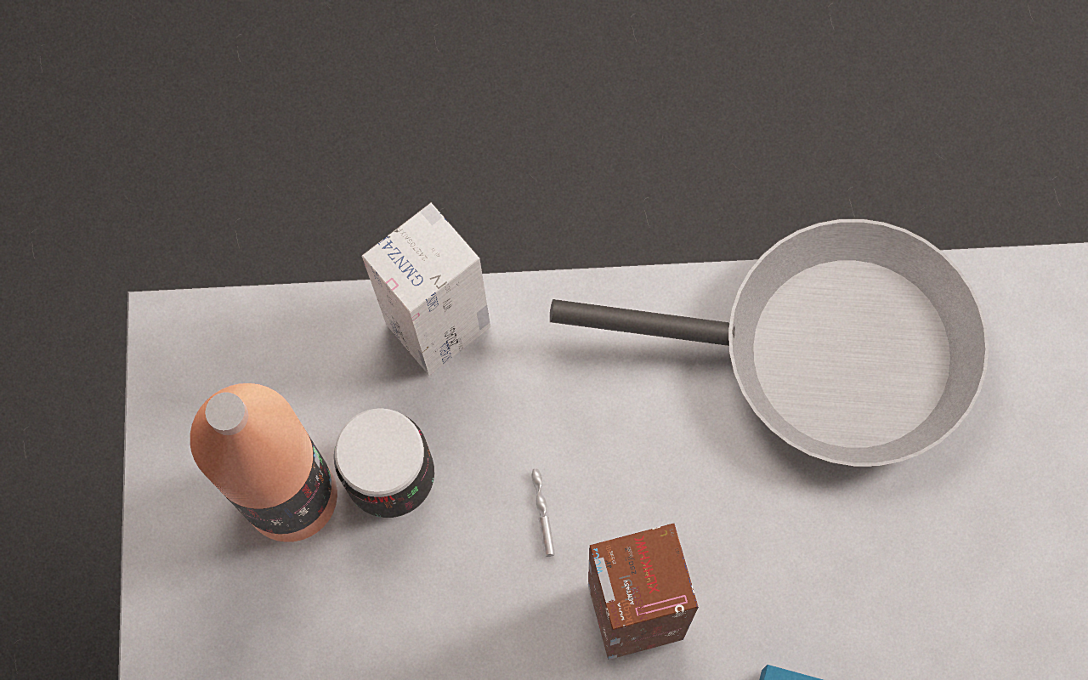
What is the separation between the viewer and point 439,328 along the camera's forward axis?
1.538 m

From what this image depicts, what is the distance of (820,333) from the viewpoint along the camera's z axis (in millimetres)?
1636

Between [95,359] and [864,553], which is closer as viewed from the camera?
[864,553]

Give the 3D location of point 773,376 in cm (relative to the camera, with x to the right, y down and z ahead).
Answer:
(21.8, 3.5, 162.4)

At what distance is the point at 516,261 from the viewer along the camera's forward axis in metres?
2.436

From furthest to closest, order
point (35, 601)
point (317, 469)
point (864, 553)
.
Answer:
point (35, 601) → point (864, 553) → point (317, 469)

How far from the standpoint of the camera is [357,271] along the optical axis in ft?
7.993

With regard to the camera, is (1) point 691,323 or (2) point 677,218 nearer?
(1) point 691,323

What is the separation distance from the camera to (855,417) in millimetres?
1611

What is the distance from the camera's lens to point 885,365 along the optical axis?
1.626m

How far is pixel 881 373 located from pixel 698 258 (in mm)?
828

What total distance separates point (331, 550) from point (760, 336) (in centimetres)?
45.2

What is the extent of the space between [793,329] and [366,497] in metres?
0.438

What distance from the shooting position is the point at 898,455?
1.566 m

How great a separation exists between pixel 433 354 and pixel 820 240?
0.385 m

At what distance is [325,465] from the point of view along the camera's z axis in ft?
5.071

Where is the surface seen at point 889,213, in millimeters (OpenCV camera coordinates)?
(492, -180, 2447)

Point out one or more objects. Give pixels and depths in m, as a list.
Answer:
- box [429, 288]: 1.453 m
